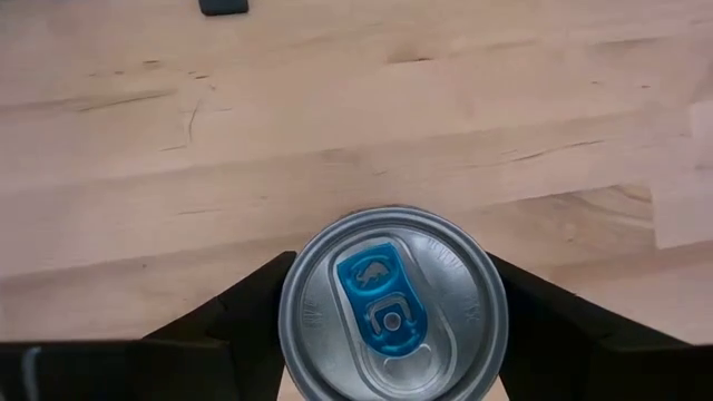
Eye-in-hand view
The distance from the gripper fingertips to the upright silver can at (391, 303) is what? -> 3.3 centimeters
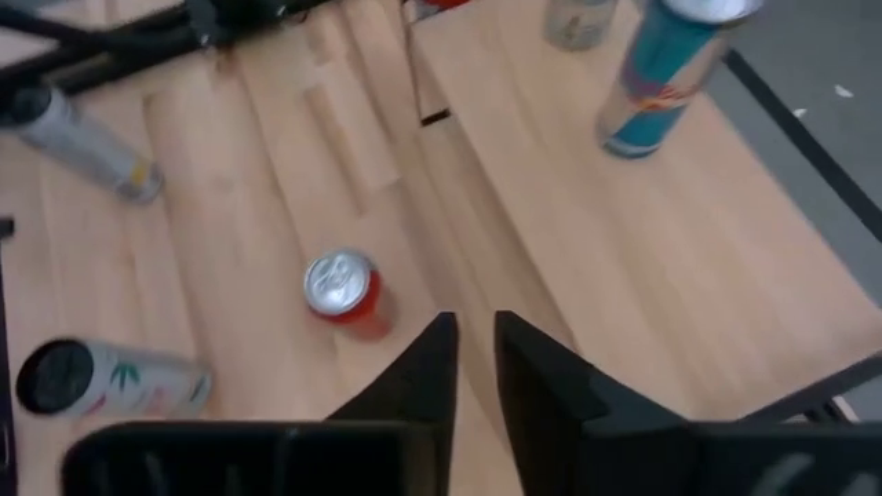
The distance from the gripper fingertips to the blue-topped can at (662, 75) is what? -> 23.5 centimeters
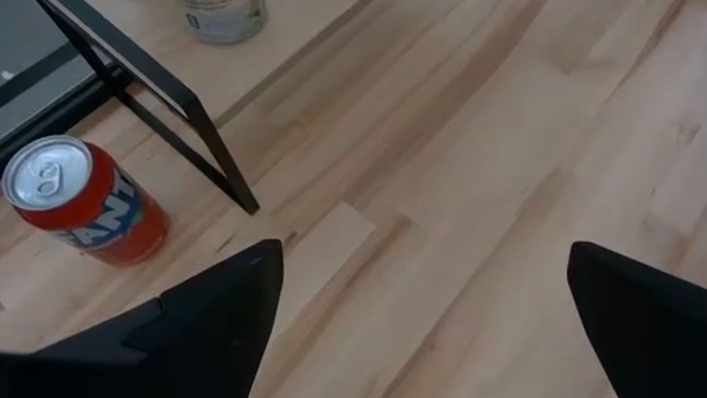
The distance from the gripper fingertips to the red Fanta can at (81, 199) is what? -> 27.5 centimeters
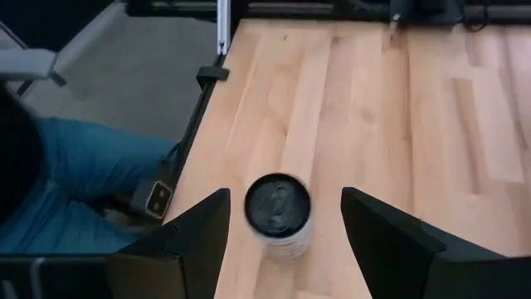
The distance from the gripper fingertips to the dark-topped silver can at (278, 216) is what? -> 10.8 centimeters
